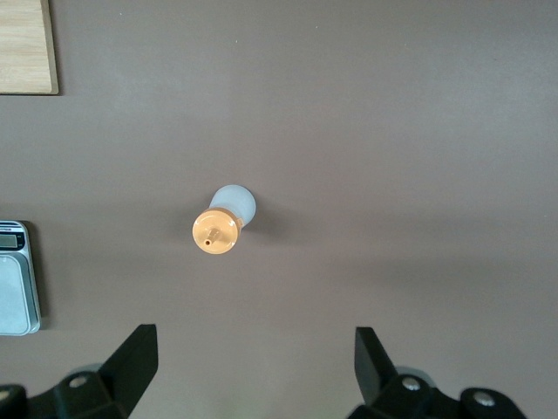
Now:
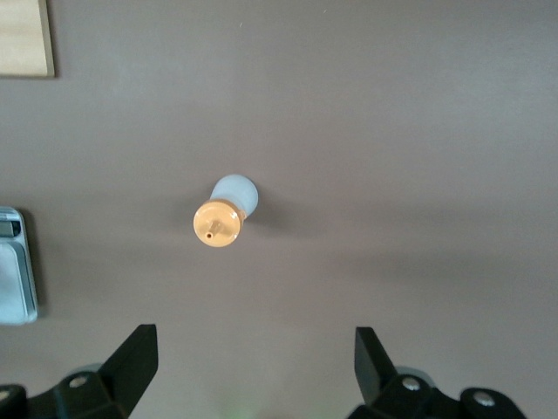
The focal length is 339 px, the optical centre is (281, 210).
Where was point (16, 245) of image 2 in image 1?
[19, 257]
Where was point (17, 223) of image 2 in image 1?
[22, 235]
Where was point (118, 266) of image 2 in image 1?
[119, 276]
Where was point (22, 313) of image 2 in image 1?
[25, 324]
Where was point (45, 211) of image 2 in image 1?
[49, 223]
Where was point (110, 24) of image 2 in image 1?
[111, 42]
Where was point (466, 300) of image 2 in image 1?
[462, 303]
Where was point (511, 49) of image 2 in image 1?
[495, 59]
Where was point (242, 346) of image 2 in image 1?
[243, 354]
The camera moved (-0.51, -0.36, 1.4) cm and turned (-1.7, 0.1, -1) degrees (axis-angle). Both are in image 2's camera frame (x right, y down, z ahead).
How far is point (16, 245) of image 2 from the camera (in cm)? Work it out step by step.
Same point in image 1: (19, 257)
Lens distortion: small
Without the rotation = (19, 257) rotated by (1.7, -0.1, 1) degrees = (18, 242)
Disparity in y = 242 - 245 = -3 px, too small to triangulate
Estimated depth ≈ 54.4 cm
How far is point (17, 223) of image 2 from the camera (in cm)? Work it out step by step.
Same point in image 1: (22, 235)
Lens distortion: small
Without the rotation = (22, 235) rotated by (1.7, -0.1, 1) degrees = (21, 220)
Disparity in x = 21 - 17 = 4 px, too small to triangulate
Estimated depth ≈ 54.2 cm
